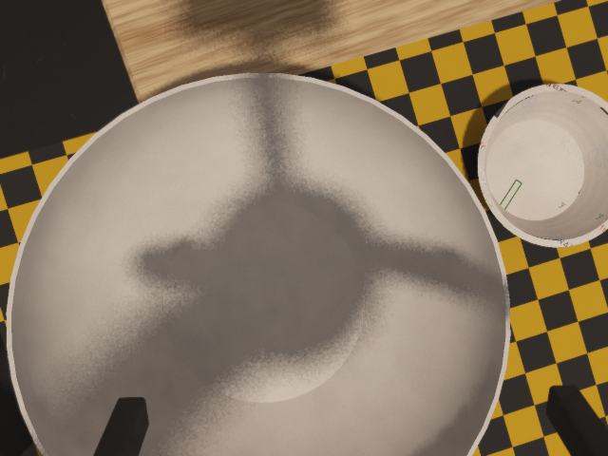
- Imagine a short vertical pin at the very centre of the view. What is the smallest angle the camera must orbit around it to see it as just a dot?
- Approx. 4 degrees
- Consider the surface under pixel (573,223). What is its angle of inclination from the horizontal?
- Approx. 67 degrees
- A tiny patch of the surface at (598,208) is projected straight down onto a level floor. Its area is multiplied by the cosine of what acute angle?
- Approx. 68 degrees
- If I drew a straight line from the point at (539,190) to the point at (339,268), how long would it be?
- Approx. 10.1 cm
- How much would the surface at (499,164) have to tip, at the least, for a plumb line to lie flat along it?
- Approx. 90 degrees
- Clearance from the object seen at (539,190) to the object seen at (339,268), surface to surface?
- Approx. 2.5 cm
